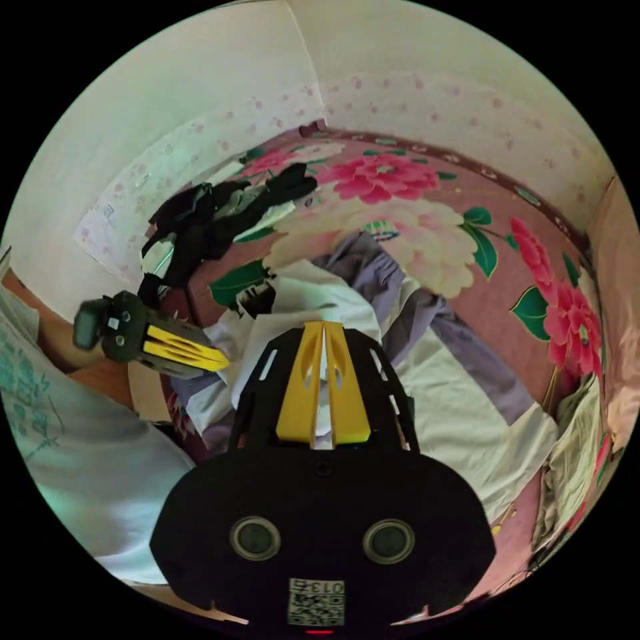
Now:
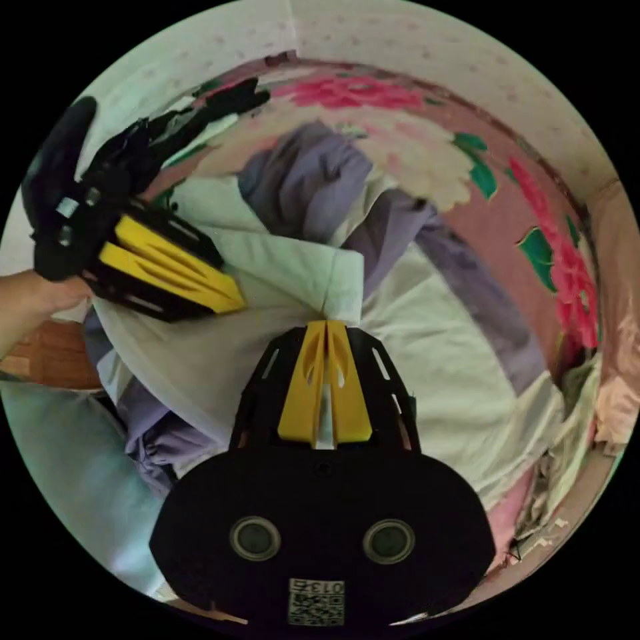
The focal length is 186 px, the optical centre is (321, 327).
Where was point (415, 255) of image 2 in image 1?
[430, 335]
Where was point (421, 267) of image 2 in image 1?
[434, 343]
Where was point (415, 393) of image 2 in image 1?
[431, 420]
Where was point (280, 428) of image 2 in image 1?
on the gripper
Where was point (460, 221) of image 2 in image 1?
[463, 305]
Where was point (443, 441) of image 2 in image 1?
[449, 453]
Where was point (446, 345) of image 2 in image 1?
[450, 391]
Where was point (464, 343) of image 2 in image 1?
[463, 389]
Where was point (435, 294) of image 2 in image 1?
[442, 360]
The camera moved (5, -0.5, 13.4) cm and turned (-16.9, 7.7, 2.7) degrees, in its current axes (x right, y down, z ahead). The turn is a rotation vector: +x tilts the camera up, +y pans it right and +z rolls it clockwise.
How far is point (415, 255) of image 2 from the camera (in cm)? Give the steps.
Same point in image 1: (430, 335)
Lens distortion: too large to triangulate
Depth ~ 19.4 cm
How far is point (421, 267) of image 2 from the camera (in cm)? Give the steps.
Same point in image 1: (434, 343)
Lens distortion: too large to triangulate
Depth ~ 19.0 cm
